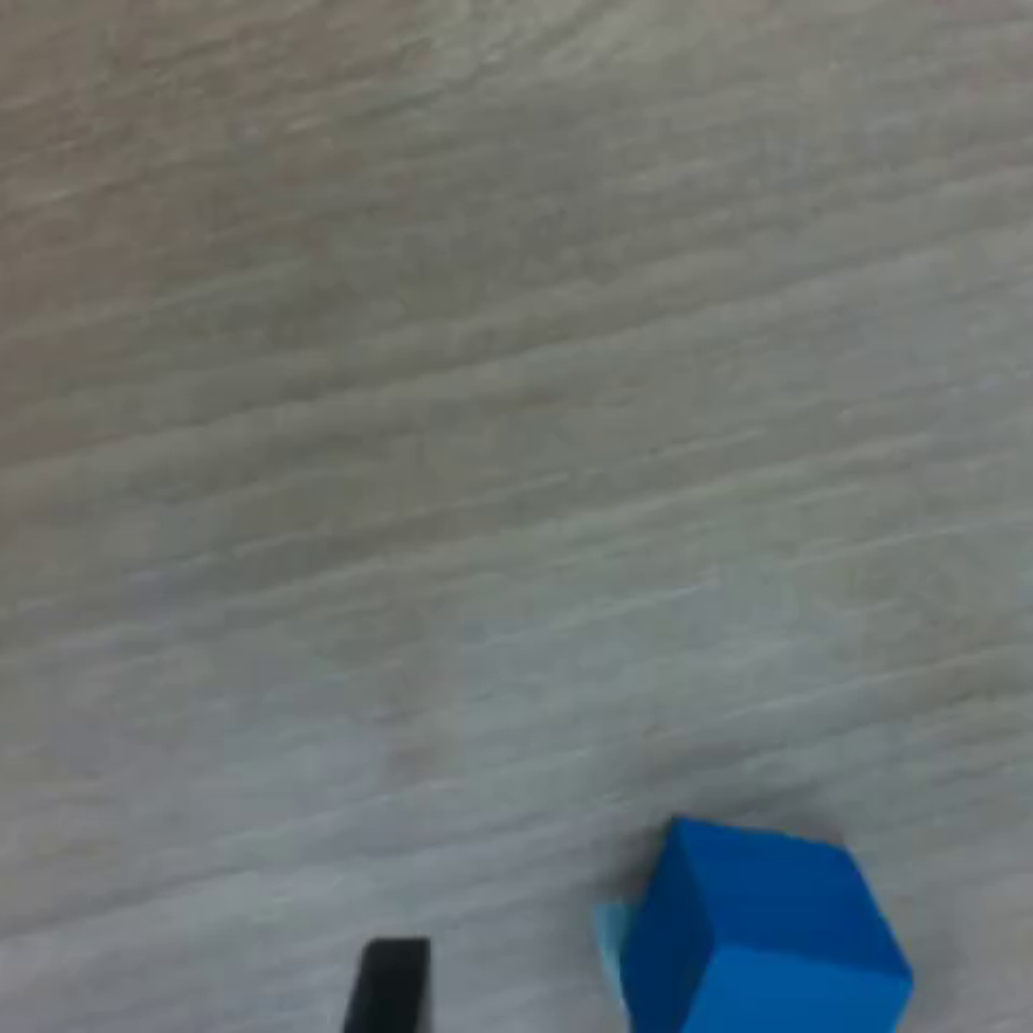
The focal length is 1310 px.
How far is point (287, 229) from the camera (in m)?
0.141
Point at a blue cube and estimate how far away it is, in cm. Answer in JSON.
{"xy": [760, 935], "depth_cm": 15.3}
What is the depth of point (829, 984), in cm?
15.2
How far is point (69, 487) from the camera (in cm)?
15.0
